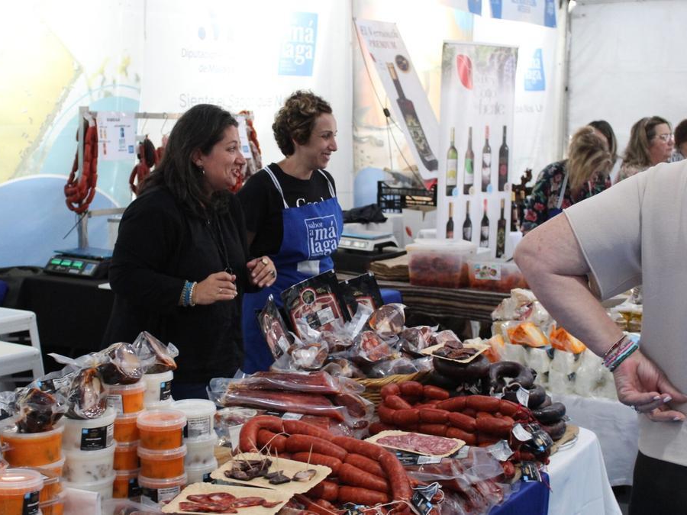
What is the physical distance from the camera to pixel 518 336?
3791 mm

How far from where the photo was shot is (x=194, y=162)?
3130 millimetres

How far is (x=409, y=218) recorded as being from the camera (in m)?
7.48

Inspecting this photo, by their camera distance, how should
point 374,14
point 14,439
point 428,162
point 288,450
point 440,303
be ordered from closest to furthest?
point 14,439
point 288,450
point 440,303
point 428,162
point 374,14

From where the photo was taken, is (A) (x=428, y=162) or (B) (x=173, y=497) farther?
(A) (x=428, y=162)

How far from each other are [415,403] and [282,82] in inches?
220

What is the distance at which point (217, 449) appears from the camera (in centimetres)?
231

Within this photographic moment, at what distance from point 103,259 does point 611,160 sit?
3.33 m

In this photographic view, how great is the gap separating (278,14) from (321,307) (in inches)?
201

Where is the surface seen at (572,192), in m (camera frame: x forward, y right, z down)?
(5.89, 1.47, -0.42)

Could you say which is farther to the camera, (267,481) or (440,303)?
(440,303)

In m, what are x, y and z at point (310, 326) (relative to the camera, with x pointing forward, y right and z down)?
(3.22, -0.12, 0.25)

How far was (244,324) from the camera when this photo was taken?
3972mm

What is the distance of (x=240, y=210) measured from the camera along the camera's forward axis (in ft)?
11.2

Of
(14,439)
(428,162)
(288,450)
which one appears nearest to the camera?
(14,439)

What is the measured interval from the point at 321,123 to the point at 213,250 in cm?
103

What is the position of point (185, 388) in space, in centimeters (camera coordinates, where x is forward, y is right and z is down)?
(303, -53, 44)

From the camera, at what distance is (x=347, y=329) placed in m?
3.22

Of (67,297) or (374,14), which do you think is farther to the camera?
(374,14)

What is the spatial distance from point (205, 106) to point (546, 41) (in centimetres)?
812

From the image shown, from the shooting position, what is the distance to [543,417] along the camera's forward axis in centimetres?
257

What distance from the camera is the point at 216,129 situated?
3114 mm

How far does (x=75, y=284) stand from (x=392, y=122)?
15.0 ft
